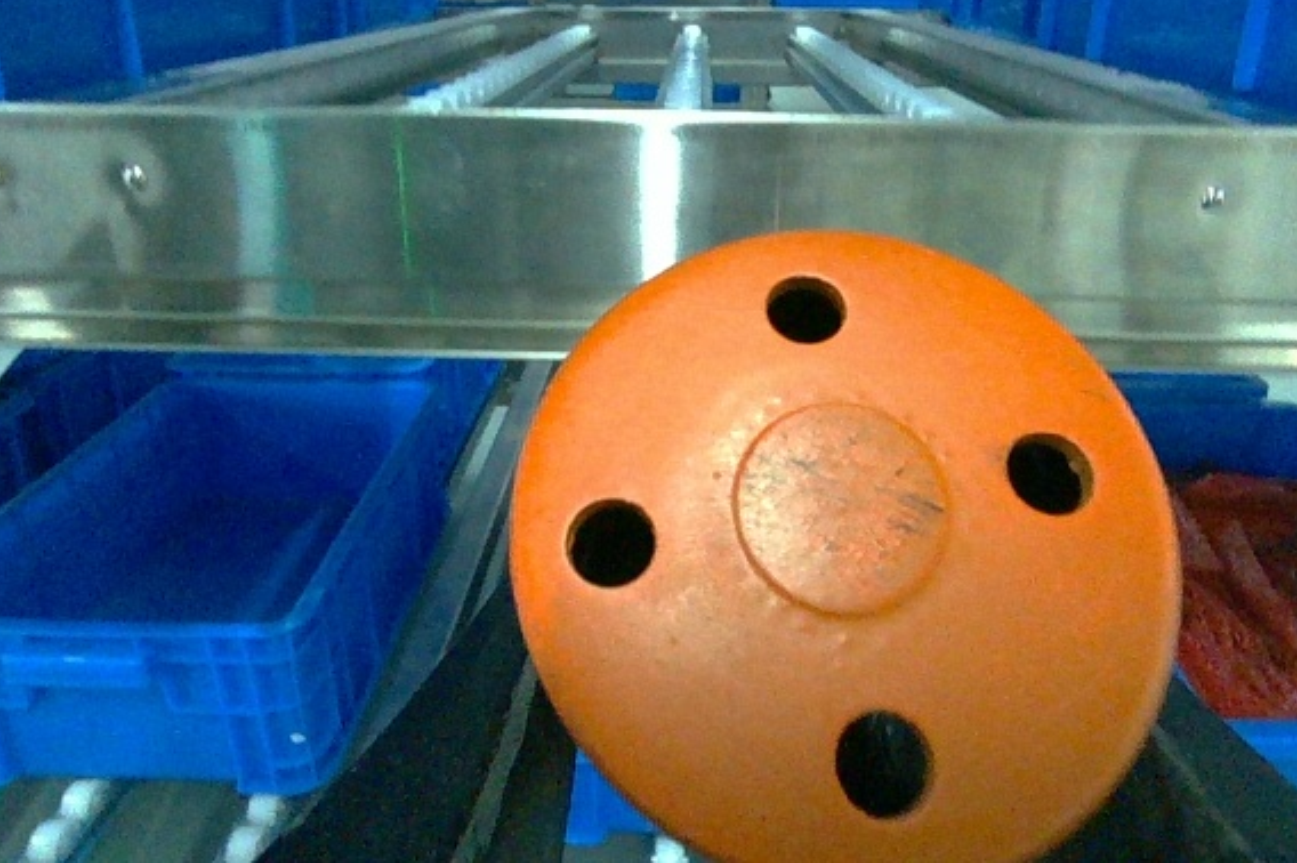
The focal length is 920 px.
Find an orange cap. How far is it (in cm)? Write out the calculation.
Pixel: (841, 530)
Endpoints: (512, 547), (1174, 547)
Apparent size = 1174 - 512 = 662 px
True size ~ 4.7 cm
Depth = focal length * true size / apparent size = 920 * 4.7 / 662 = 6.5 cm
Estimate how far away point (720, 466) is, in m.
0.066
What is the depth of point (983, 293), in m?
0.070
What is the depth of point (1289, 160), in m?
0.330
